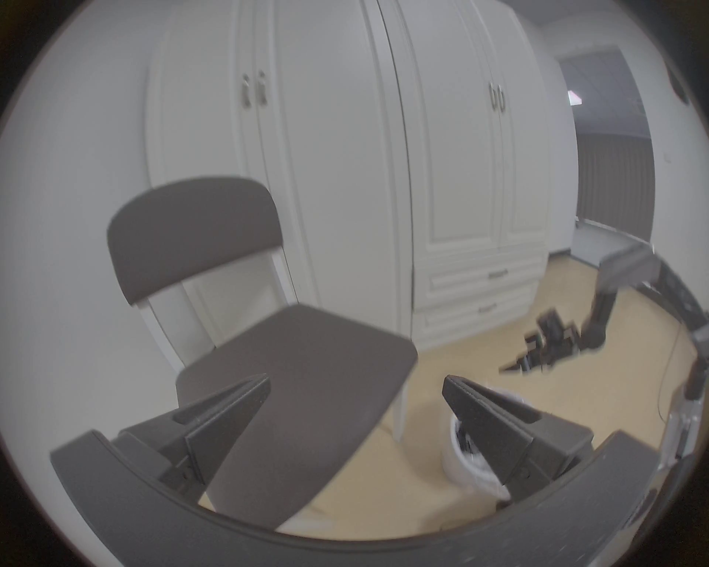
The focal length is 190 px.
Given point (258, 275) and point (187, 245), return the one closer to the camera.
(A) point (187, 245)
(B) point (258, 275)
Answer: (A)
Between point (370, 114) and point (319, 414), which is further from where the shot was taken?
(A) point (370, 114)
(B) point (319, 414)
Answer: (A)
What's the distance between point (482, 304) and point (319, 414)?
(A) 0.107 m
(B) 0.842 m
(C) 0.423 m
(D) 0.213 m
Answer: (B)
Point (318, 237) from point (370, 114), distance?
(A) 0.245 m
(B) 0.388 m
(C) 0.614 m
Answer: (B)
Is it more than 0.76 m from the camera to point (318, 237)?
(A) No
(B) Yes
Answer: (A)
